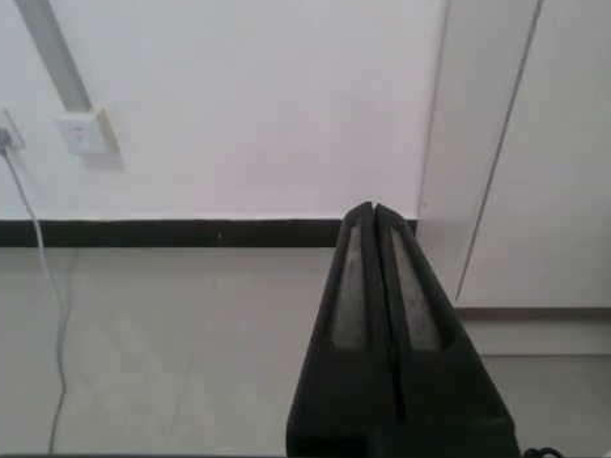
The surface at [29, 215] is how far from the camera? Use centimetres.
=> The camera is separated from the surface at [29, 215] by 67.8 cm.
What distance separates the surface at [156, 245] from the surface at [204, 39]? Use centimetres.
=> Between the surface at [156, 245] and the surface at [204, 39], the distance is 33.3 cm.
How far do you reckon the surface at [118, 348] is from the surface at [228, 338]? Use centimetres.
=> The estimated distance from the surface at [228, 338] to the surface at [118, 348] is 14.9 cm.
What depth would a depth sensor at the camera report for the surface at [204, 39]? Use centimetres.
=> The depth at the surface at [204, 39] is 51.4 cm.
